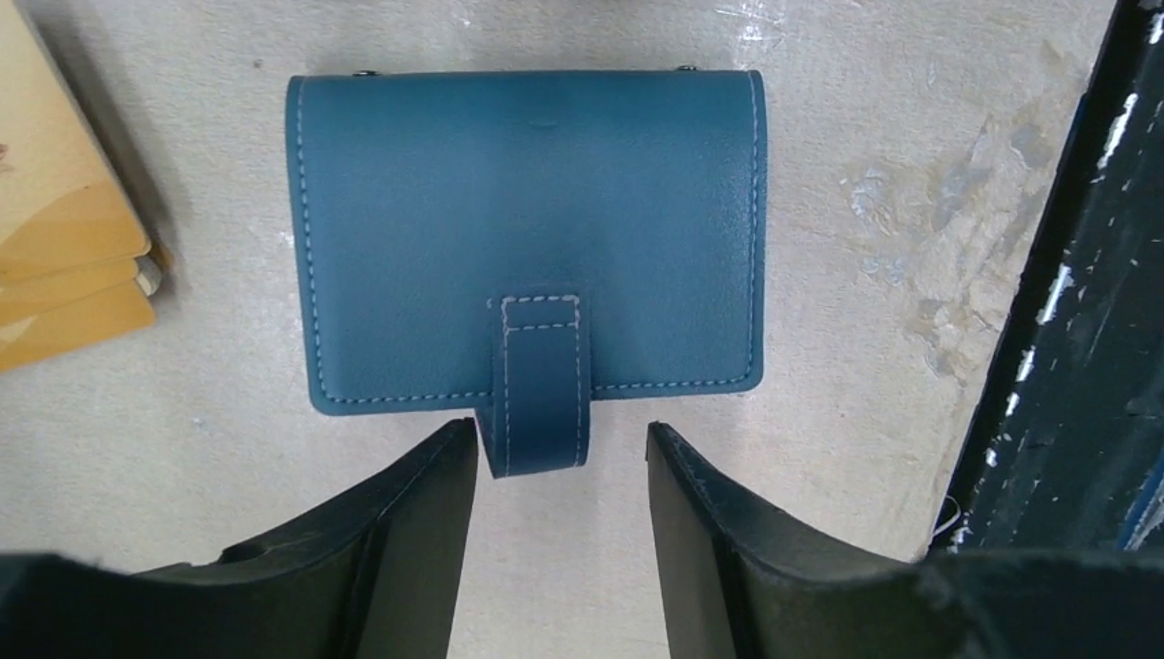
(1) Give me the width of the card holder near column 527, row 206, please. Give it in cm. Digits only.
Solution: 10.2
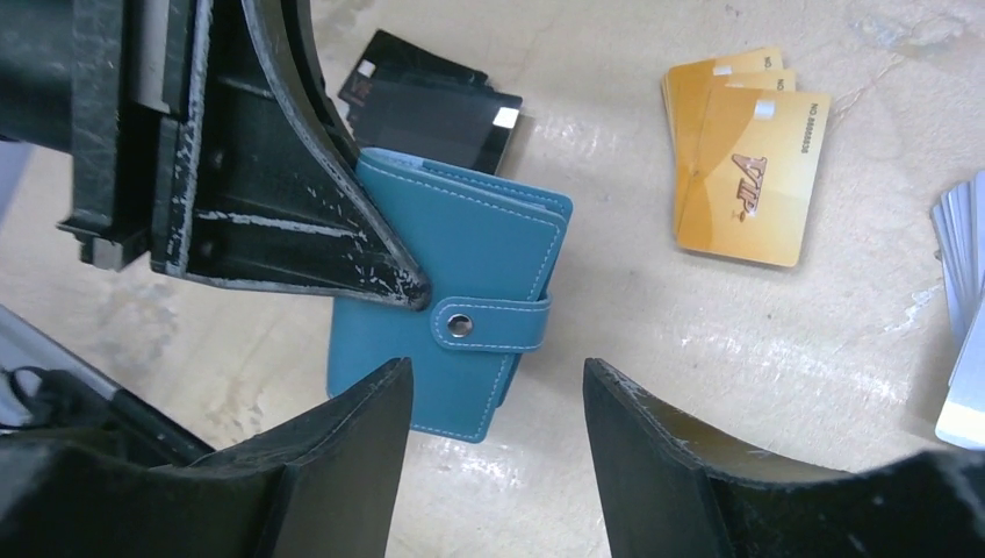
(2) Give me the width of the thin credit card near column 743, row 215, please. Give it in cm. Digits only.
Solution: 5.4
